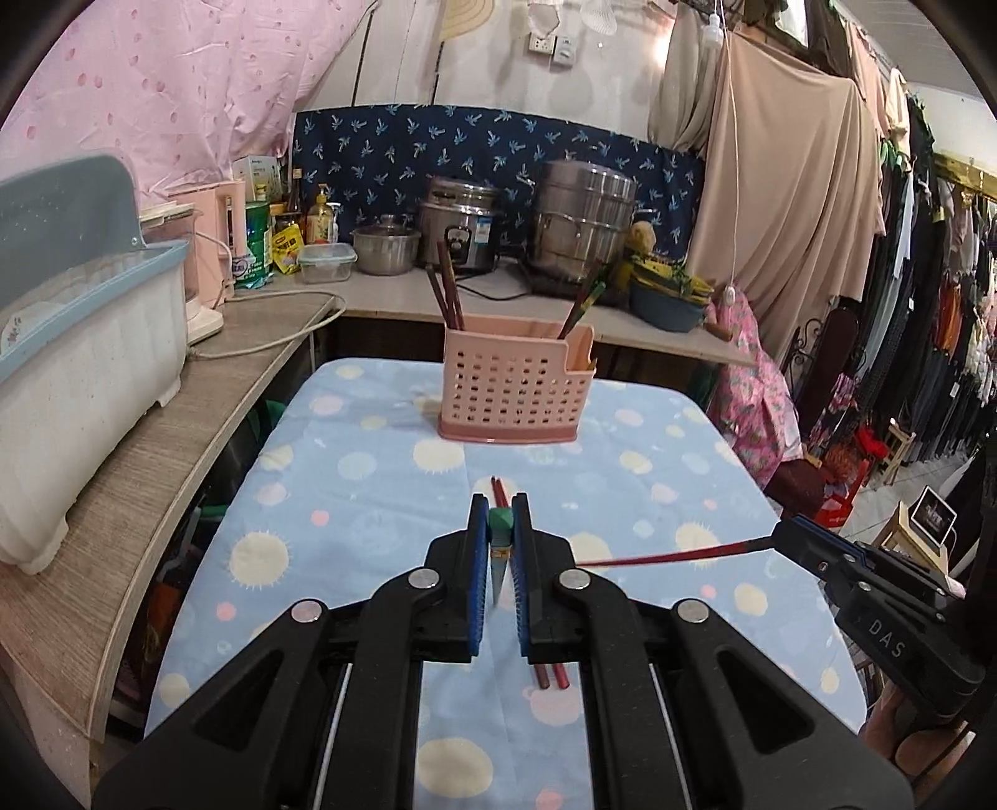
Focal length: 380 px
Tell me if the basket @ 514,384 would slide into a 7 cm opening without touching the sides.
no

